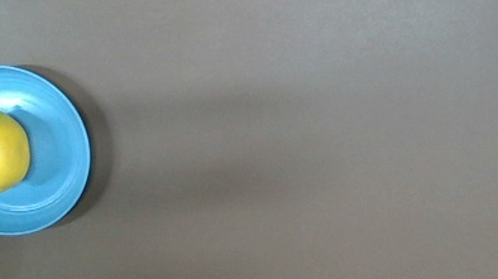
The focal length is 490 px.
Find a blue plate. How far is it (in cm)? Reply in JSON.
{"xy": [36, 203], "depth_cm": 57.7}
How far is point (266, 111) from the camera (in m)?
0.57
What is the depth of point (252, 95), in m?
0.57
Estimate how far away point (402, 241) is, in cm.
59.2
